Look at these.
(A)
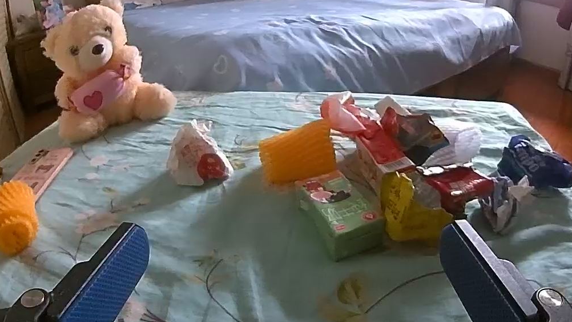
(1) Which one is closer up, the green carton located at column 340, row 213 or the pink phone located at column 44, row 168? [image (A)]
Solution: The green carton, I think.
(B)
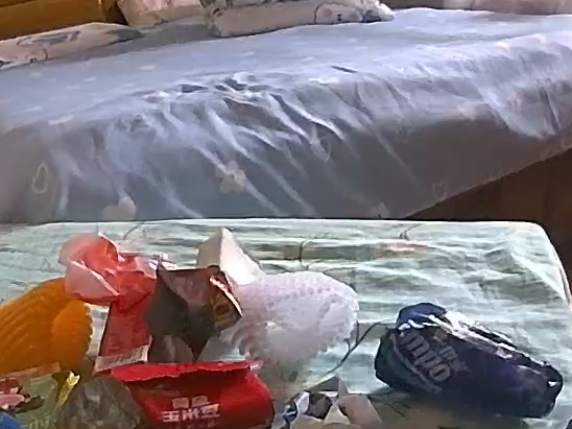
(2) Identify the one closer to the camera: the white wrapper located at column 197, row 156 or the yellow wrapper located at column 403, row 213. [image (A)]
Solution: Should be the yellow wrapper.
